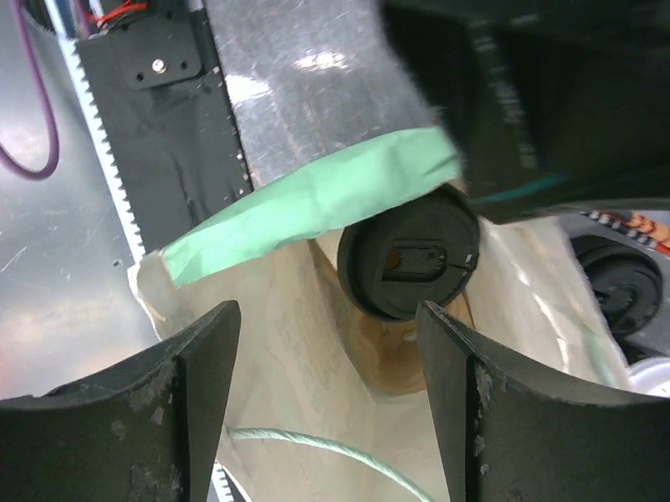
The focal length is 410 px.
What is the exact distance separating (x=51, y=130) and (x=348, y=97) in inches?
10.33

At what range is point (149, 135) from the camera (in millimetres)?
367

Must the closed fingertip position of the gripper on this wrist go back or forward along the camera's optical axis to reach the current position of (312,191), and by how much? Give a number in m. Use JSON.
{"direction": "back", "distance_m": 0.021}

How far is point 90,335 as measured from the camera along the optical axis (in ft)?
1.358

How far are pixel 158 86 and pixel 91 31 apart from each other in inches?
2.80

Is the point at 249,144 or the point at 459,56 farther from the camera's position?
the point at 249,144

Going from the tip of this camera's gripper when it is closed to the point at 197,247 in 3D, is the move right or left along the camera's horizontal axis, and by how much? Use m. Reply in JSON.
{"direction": "left", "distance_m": 0.043}

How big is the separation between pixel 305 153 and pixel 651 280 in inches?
12.35

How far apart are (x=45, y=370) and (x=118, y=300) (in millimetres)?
118

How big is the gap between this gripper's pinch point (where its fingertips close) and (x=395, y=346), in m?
0.237

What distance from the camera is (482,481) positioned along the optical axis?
8.7cm

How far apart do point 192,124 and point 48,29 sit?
5.63 inches

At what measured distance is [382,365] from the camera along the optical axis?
36.0 centimetres

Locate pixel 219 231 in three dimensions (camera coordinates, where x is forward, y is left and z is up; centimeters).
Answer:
(13.2, 3.7, 0.7)

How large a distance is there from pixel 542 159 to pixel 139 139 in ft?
1.203

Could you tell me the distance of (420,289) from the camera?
8.54 inches

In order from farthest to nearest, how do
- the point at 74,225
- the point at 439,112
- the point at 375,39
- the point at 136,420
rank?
the point at 74,225 → the point at 375,39 → the point at 439,112 → the point at 136,420

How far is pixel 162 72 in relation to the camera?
0.351 m

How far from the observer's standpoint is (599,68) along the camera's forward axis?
0.200ft

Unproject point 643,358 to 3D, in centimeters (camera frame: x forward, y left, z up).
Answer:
(32.8, -25.2, -8.6)

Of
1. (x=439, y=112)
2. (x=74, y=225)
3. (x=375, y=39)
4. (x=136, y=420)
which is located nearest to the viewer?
(x=136, y=420)

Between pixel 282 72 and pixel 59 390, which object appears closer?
pixel 59 390

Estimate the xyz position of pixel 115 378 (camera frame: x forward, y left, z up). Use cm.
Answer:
(8.1, 4.3, -2.5)

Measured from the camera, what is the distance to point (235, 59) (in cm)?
35.4

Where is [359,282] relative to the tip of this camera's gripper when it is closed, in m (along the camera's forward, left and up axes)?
(0.071, -0.016, 0.004)

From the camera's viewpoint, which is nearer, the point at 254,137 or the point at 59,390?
the point at 59,390

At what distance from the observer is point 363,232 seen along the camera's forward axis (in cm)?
20.6
